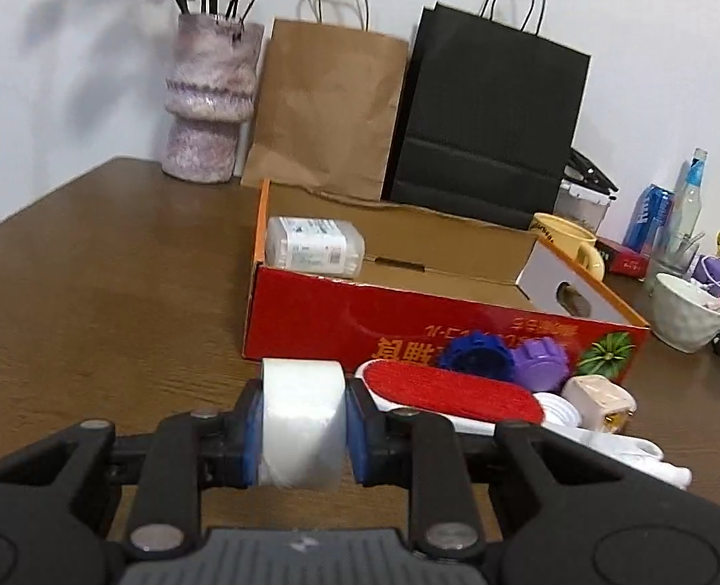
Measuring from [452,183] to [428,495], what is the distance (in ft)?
2.18

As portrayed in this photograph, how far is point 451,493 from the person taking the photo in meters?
0.07

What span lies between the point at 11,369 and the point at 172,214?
0.33 m

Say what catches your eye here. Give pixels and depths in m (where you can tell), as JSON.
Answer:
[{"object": "yellow mug", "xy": [564, 239]}, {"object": "white bowl", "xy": [689, 310], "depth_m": 0.516}, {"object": "black paper bag", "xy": [490, 121], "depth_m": 0.668}, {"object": "red cardboard box", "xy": [410, 320], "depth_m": 0.330}, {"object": "clear white container", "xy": [315, 244]}, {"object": "white cylindrical jar", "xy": [302, 424], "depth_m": 0.129}]

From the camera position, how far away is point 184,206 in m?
0.58

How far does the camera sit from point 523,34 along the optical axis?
621 millimetres

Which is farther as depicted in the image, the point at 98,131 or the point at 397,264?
the point at 98,131

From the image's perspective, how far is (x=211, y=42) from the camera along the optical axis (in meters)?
0.58

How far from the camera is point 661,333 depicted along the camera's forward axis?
0.56 meters

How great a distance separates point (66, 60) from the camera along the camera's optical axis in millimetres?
676

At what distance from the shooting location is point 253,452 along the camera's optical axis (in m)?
0.11

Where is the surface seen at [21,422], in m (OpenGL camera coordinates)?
(-0.180, -0.073, -0.220)

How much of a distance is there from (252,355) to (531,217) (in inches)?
21.18

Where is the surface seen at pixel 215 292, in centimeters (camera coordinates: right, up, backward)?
(-12.0, 0.0, -40.7)

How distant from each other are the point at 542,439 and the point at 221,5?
2.500 ft

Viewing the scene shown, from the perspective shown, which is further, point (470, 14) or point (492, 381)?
point (470, 14)

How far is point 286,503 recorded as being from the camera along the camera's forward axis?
0.23m

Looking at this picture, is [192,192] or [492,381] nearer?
[492,381]
